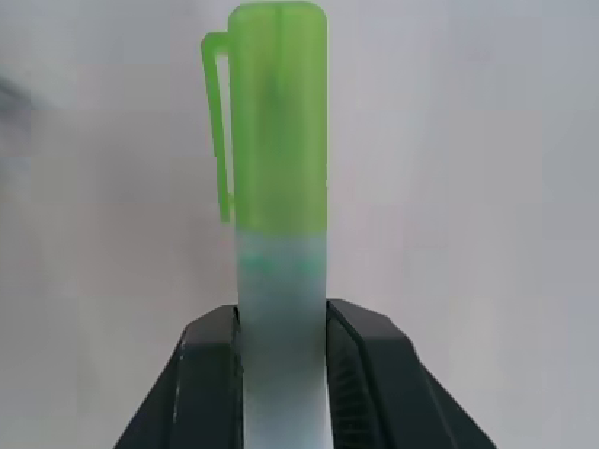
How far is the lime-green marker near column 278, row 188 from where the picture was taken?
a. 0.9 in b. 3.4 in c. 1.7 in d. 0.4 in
b
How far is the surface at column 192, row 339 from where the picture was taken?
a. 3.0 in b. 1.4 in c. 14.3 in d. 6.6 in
a
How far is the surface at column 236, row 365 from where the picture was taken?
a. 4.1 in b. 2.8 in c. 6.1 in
b
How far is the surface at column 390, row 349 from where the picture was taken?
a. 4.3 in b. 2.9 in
b
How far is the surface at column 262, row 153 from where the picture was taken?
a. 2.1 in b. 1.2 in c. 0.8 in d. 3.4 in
d
